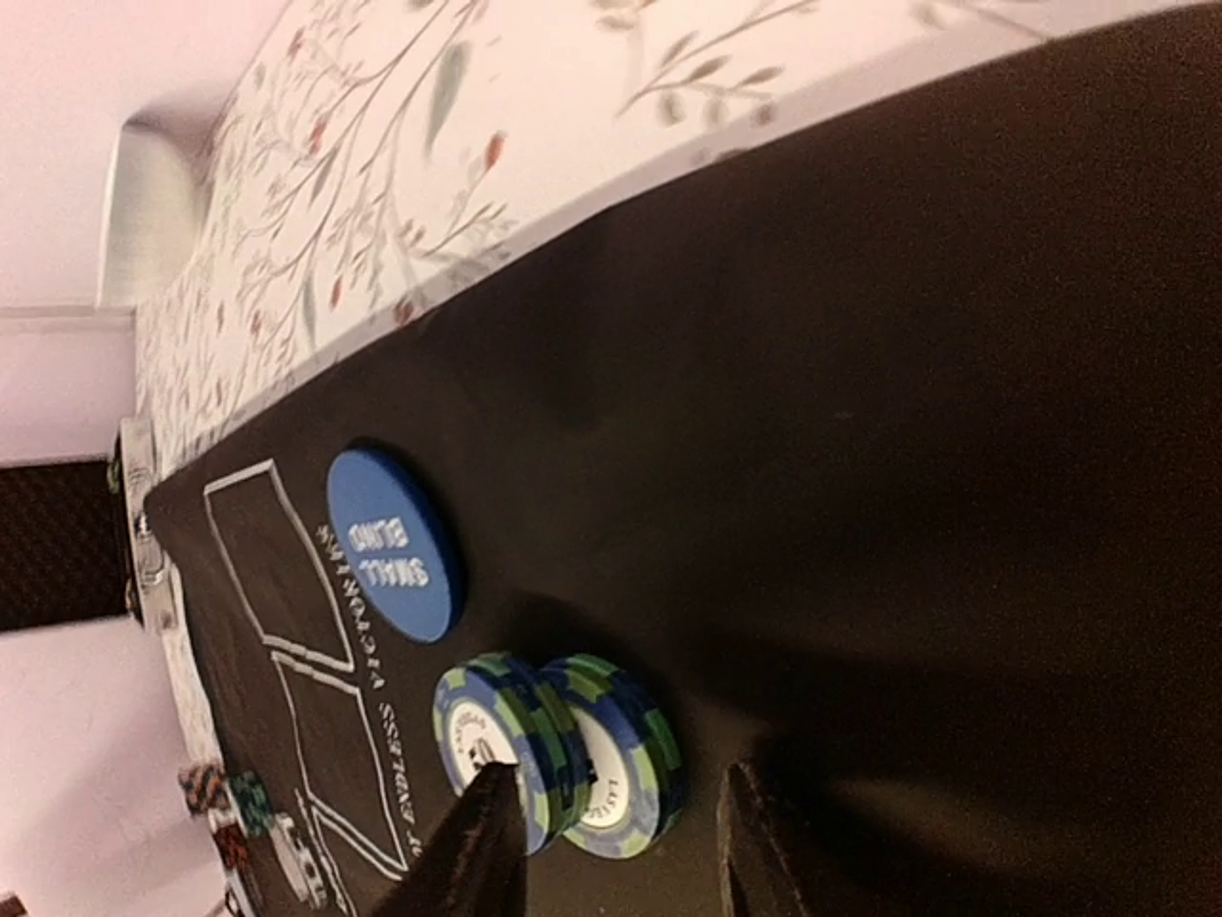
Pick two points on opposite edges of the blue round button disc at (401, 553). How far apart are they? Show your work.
Physical size ≈ 4.7 cm
Edge pixels: (350, 451), (442, 635)
Size in the image = sqrt((442 - 350)^2 + (635 - 451)^2) = 206 px
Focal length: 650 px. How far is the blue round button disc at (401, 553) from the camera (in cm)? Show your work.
Depth = focal length * physical size / size in the image = 650 * 4.7 / 206 = 14.8 cm
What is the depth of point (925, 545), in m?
0.07
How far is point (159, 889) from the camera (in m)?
0.62
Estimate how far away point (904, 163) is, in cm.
6.0
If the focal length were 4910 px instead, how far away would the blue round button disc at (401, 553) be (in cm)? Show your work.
Depth = focal length * physical size / size in the image = 4910 * 4.7 / 206 = 112.0 cm
